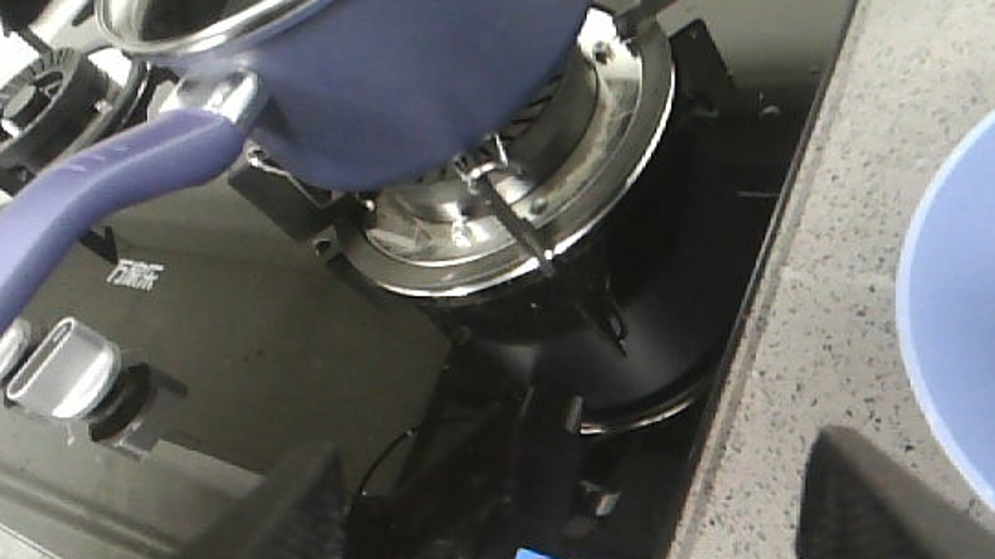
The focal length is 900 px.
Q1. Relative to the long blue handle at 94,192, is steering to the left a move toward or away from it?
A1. toward

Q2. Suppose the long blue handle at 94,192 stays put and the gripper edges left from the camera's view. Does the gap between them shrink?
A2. yes

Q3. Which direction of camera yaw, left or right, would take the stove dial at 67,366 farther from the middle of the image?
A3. right

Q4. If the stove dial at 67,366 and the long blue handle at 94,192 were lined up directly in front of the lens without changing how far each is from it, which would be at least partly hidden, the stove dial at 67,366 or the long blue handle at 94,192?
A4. the stove dial

